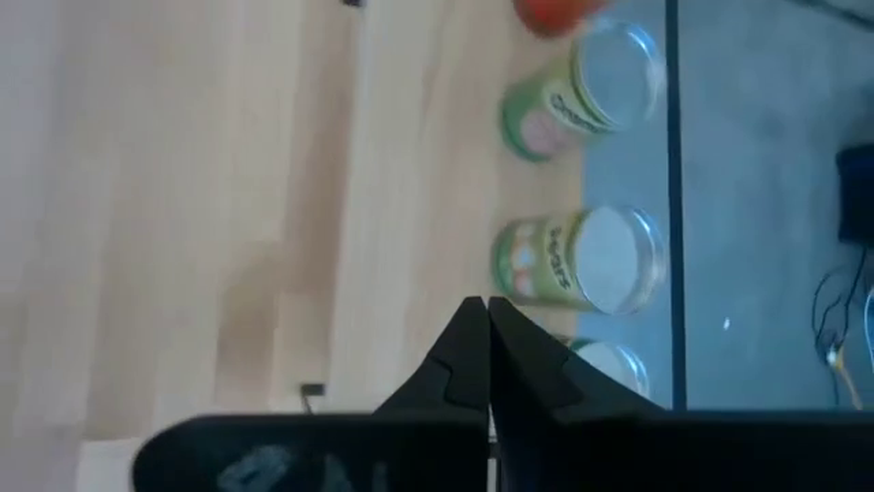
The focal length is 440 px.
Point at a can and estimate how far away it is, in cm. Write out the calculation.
Location: (593, 93)
Edges: (555, 59), (611, 133)
Size in the image = √((611 - 555)² + (133 - 59)²) = 93 px
Actual size ≈ 5.9 cm
Depth = focal length · actual size / size in the image = 440 · 5.9 / 93 = 27.9 cm
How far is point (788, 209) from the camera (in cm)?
200.9
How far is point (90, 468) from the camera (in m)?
0.360
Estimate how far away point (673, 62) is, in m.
1.825
